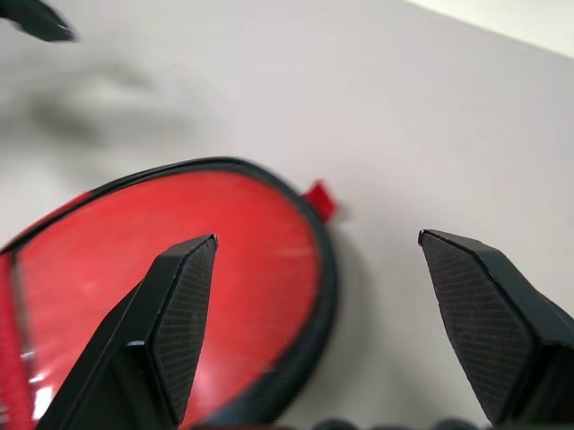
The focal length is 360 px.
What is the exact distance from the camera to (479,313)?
0.074 meters

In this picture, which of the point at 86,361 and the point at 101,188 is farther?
the point at 101,188

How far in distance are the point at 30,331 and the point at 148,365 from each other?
16.1 centimetres

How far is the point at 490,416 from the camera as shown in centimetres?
7.1

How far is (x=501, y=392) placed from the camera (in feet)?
0.219

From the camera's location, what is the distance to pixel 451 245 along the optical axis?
87 mm

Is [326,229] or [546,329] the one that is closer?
[546,329]

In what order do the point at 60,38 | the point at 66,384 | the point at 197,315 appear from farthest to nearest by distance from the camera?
the point at 60,38 → the point at 197,315 → the point at 66,384

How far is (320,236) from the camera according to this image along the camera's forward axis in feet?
0.651

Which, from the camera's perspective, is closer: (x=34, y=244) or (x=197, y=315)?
(x=197, y=315)

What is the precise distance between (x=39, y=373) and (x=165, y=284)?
146 millimetres

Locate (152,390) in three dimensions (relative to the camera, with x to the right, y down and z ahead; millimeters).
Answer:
(-24, 32, 64)

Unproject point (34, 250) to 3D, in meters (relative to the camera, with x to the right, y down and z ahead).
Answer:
(-0.145, 0.021, 0.205)

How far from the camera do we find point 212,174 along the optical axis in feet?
0.765

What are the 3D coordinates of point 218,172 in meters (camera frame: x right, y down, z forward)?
(-0.042, -0.028, 0.234)

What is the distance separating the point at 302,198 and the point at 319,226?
0.024 m

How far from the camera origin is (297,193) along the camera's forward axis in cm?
22.0

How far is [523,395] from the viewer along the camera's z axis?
0.063 m

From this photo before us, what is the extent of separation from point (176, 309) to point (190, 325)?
1.0 cm

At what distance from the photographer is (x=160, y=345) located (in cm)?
6.3

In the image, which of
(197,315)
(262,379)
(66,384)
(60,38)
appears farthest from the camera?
(60,38)

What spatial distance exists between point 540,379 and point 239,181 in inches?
7.49

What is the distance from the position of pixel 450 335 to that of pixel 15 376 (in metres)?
0.189
